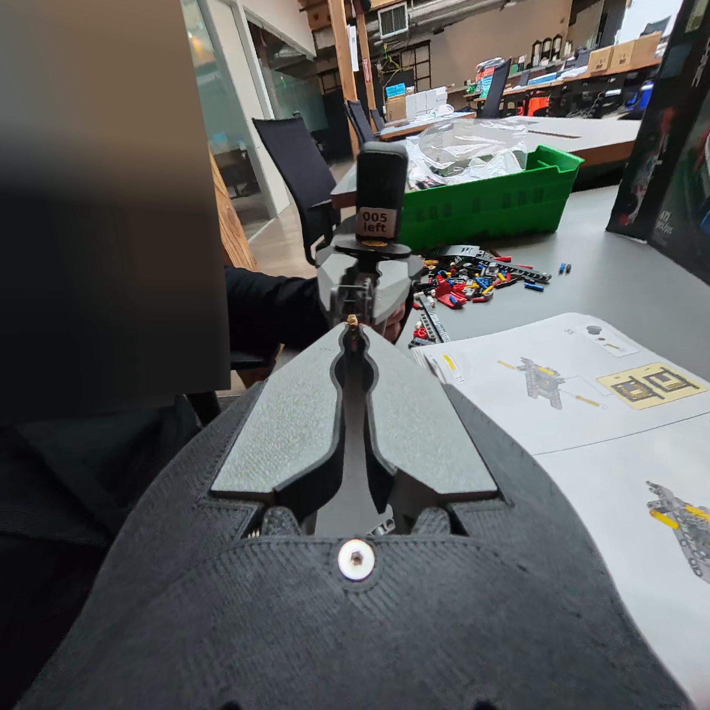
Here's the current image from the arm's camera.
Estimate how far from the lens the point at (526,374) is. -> Its depth is about 27.8 cm.
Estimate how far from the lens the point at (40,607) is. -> Its depth is about 17.8 cm.
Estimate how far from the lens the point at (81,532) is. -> Its depth is about 19.7 cm.
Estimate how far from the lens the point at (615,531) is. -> Its depth is about 16.8 cm.
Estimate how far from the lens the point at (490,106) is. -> Its depth is about 265.4 cm.
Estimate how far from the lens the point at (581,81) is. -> Its depth is about 270.5 cm.
